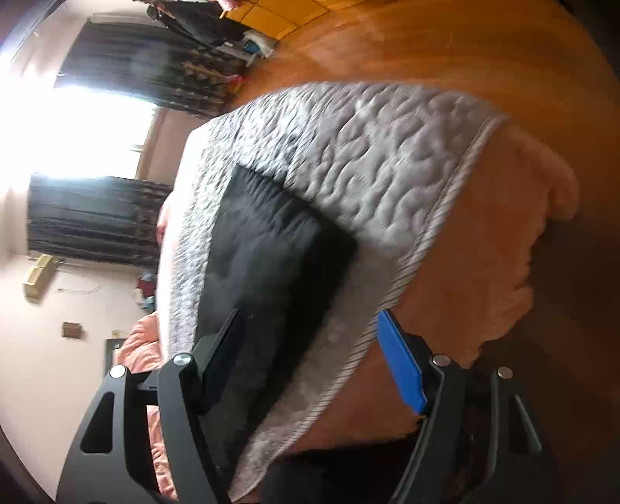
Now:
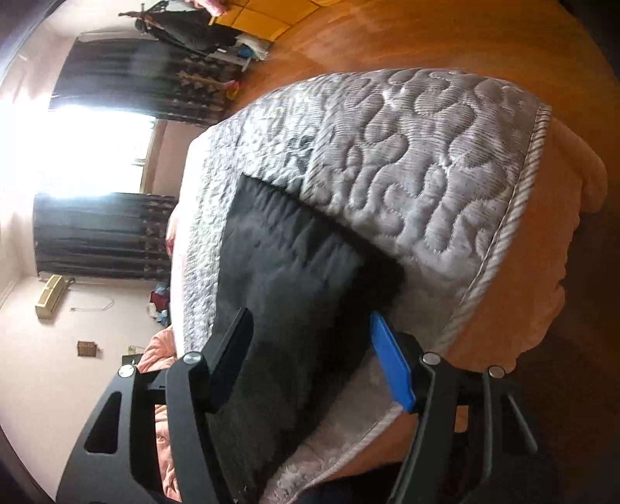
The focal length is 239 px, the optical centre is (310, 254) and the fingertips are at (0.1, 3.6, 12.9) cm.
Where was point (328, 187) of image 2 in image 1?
[307, 177]
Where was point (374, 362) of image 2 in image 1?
[332, 321]
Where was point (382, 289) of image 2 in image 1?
[339, 256]
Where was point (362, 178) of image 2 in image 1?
[332, 170]
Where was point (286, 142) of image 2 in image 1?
[277, 139]
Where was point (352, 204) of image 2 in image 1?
[323, 191]
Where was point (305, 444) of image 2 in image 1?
[274, 409]
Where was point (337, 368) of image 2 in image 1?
[302, 326]
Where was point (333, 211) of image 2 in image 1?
[308, 197]
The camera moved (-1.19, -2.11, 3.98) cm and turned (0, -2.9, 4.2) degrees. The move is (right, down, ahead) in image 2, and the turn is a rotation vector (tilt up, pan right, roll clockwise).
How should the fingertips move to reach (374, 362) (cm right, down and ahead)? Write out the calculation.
Same point in image 1: (332, 321)
Lens distortion: too large to triangulate
Depth by eye: about 14.8 cm
Right of the camera: about 4.4 cm
Down from the camera: about 7.4 cm
From the fingertips = (right, down, depth) - fingertips = (4.4, 7.4, 14.8) - (0.1, 3.6, 12.9) = (4.3, 3.8, 1.9) cm
Between the fingers? no
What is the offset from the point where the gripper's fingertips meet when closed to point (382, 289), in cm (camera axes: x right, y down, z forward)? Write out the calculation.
Same point in image 1: (339, 256)
Lens distortion: small
Without the rotation = (339, 256) rotated by (0, 2.9, -4.2) degrees = (351, 253)
Shift in y = 253 - 289 = -36 px
Pixels from centre = 253 - 254 = -1 px
Depth = (focal length * move down - pixels from centre * move ahead) / shift = (239 * (-2.11) - (-1) * 3.98) / (-36) = (-504.29 - (-3.98)) / (-36) = -500.31 / (-36) = 13.9 cm
Right of the camera = (x - centre x) * depth / focal length = (382 - 310) * 13.9 / 239 = 4.2 cm
Down from the camera = (y - centre y) * depth / focal length = (289 - 254) * 13.9 / 239 = 2.0 cm
From the fingertips = (right, down, depth) - fingertips = (4.2, 2.0, 13.9) - (0.1, 3.6, 12.9) = (4.1, -1.6, 1.0) cm
Between the fingers? maybe
